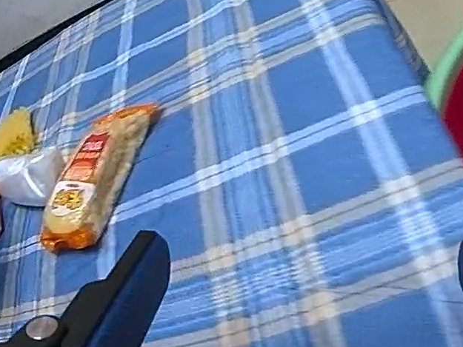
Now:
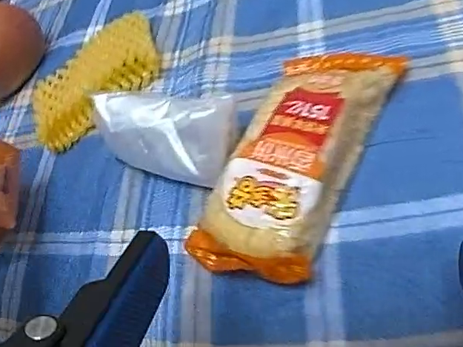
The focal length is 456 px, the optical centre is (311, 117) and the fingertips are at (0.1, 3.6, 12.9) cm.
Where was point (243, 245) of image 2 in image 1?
[57, 227]
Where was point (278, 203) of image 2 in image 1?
[73, 200]
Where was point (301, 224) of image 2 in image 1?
[84, 210]
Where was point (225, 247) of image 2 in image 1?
[52, 233]
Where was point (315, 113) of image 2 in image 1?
[96, 147]
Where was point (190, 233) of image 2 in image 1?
[42, 232]
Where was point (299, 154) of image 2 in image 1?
[85, 171]
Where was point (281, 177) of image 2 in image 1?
[76, 186]
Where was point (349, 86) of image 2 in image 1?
[115, 127]
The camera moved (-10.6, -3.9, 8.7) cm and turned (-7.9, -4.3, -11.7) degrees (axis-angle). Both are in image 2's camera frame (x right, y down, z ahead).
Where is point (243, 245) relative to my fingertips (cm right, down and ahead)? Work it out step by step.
Match in image 1: (57, 227)
Lens distortion: too large to triangulate
Depth by eye ≈ 14.3 cm
Right of the camera ≈ -2.2 cm
Down from the camera ≈ 4.2 cm
From the fingertips = (right, down, depth) - fingertips = (-2.2, 4.2, 14.3) - (0.1, 3.6, 12.9) = (-2.3, 0.6, 1.4) cm
Between the fingers? maybe
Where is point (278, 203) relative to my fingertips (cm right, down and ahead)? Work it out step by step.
Match in image 1: (73, 200)
Lens distortion: too large to triangulate
Depth by eye ≈ 14.6 cm
Right of the camera = (x - centre x) × depth / focal length = (278 - 311) × 14.6 / 456 = -1.1 cm
Down from the camera = (y - centre y) × depth / focal length = (203 - 117) × 14.6 / 456 = 2.8 cm
From the fingertips = (right, down, depth) - fingertips = (-1.1, 2.8, 14.6) - (0.1, 3.6, 12.9) = (-1.2, -0.8, 1.7) cm
Between the fingers? no
